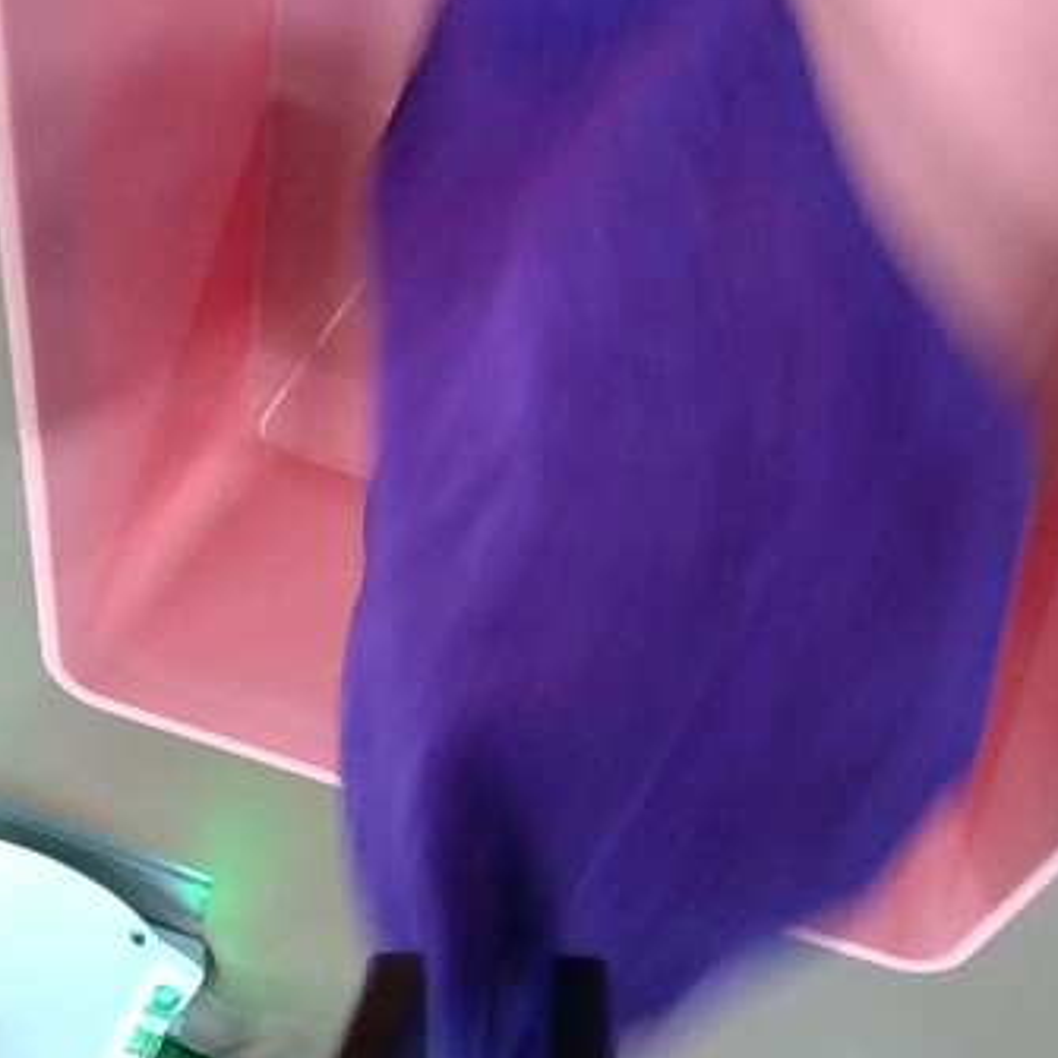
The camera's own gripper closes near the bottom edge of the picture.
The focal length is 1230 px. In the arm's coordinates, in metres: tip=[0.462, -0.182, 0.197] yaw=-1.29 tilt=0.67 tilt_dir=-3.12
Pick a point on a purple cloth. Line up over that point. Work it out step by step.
Purple cloth: pixel (664, 522)
Going straight down, the gripper lands at: (495, 1030)
Error right in the picture ≈ 0.009 m
Error up in the picture ≈ 0.004 m
Picture right, in the arm's axes = (cos(yaw), sin(yaw)) = (cos(-1.29), sin(-1.29)) = (0.277, -0.961)
Picture up, in the arm's axes = (-sin(yaw), cos(yaw)) = (0.961, 0.277)
Move = error right * picture right + error up * picture up = 0.009 * (0.277, -0.961) + 0.004 * (0.961, 0.277) = (0.006, -0.008) m
Target = tip + move = (0.462, -0.182) + (0.006, -0.008) = (0.468, -0.190) m
Length of the move = sqrt(0.006^2 + (-0.008)^2) = 0.010 m
Lined up to begin with (within 0.02 m)? 0.010 < 0.02, so yes
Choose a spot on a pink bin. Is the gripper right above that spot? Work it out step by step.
Pink bin: pixel (162, 298)
Going straight down, the gripper lands at: (495, 1030)
Error right in the picture ≈ -0.113 m
Error up in the picture ≈ 0.012 m
Picture right, in the arm's axes = (cos(yaw), sin(yaw)) = (cos(-1.29), sin(-1.29)) = (0.277, -0.961)
Picture up, in the arm's axes = (-sin(yaw), cos(yaw)) = (0.961, 0.277)
Move = error right * picture right + error up * picture up = -0.113 * (0.277, -0.961) + 0.012 * (0.961, 0.277) = (-0.020, 0.112) m
Target = tip + move = (0.462, -0.182) + (-0.020, 0.112) = (0.442, -0.070) m
Length of the move = sqrt((-0.020)^2 + 0.112^2) = 0.114 m
Lined up (within 0.02 m)? 0.114 >= 0.02, so no
